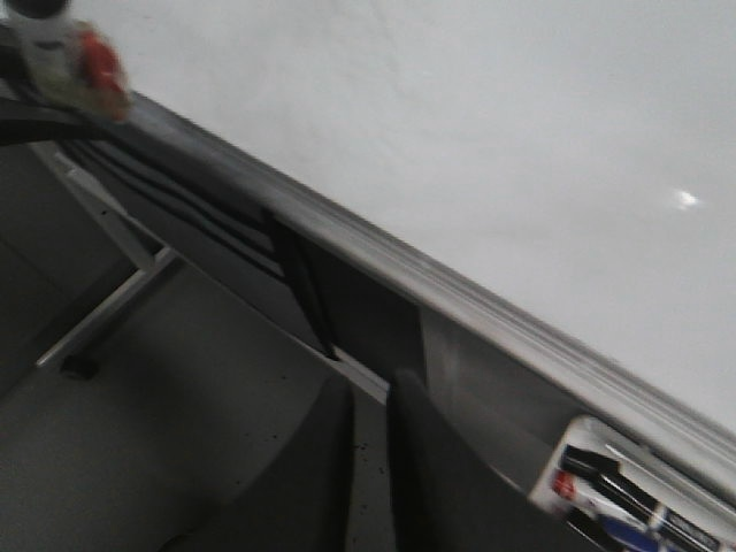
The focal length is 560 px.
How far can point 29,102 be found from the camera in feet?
0.712

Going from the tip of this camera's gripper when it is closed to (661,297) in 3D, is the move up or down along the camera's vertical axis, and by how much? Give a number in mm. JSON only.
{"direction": "up", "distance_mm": 20}

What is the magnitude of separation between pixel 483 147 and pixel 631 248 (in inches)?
2.58

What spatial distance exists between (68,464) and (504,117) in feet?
4.193

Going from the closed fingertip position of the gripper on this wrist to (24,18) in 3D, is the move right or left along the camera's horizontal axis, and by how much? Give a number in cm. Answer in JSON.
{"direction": "left", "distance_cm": 11.6}

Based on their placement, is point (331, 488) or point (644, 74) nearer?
point (331, 488)

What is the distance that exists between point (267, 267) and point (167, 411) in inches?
32.75

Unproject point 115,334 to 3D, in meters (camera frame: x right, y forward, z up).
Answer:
(-0.600, 1.325, -0.164)

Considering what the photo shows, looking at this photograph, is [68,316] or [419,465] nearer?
[419,465]

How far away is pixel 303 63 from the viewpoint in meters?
0.259

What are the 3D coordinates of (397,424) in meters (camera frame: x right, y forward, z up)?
(0.004, 0.094, -0.027)

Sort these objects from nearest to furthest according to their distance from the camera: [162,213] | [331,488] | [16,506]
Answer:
[331,488], [162,213], [16,506]

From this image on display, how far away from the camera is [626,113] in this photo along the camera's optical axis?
19.0 centimetres

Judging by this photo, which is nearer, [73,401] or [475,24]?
[475,24]

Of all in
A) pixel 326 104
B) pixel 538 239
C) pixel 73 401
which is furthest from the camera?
pixel 73 401

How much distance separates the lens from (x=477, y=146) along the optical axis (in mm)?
221

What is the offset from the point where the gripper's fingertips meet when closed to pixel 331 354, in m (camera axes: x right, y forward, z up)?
(-0.048, 0.536, -0.074)

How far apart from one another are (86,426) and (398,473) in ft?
4.336

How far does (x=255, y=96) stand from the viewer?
278 mm

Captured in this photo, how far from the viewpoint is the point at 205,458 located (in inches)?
45.34

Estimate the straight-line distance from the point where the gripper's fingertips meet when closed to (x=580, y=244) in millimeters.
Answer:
121

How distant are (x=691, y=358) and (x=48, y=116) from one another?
0.827ft

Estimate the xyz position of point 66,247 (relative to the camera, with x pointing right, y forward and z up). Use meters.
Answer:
(-0.599, 1.110, 0.031)

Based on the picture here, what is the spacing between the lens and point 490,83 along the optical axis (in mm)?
214

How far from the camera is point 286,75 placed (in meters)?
0.265

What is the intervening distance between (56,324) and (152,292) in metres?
0.207

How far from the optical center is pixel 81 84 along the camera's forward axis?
0.673 feet
